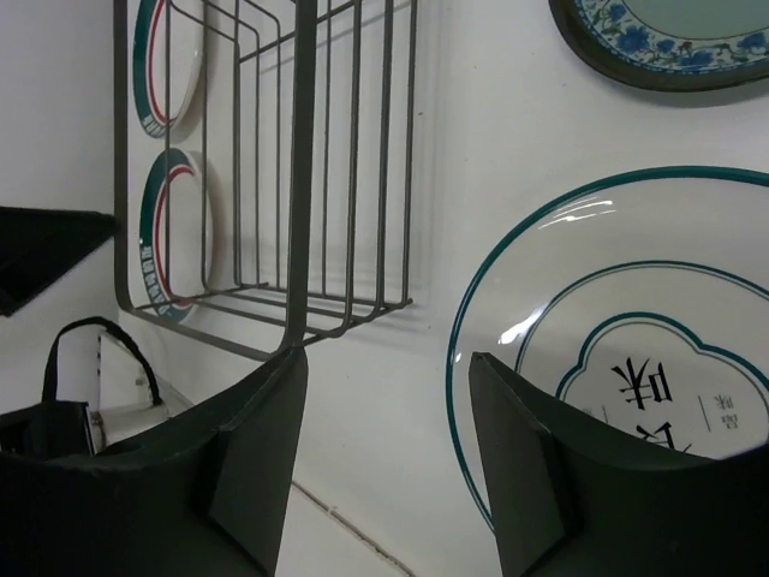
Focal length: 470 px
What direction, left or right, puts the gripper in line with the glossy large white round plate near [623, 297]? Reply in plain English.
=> For the glossy large white round plate near [623, 297], it's right.
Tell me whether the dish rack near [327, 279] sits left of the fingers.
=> yep
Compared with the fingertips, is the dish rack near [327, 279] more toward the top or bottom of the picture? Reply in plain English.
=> The dish rack near [327, 279] is closer to the top edge than the fingertips.
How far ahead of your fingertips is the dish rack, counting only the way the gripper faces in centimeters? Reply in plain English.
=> That'd be 16 cm.
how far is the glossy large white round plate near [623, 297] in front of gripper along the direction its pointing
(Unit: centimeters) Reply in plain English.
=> 5 cm more.
